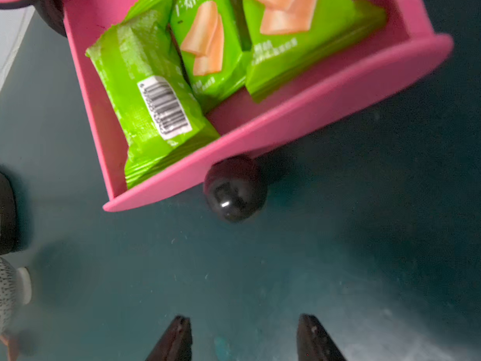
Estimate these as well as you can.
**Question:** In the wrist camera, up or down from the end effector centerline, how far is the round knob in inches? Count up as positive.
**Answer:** +1.4

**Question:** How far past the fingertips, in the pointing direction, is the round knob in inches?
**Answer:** 1.6

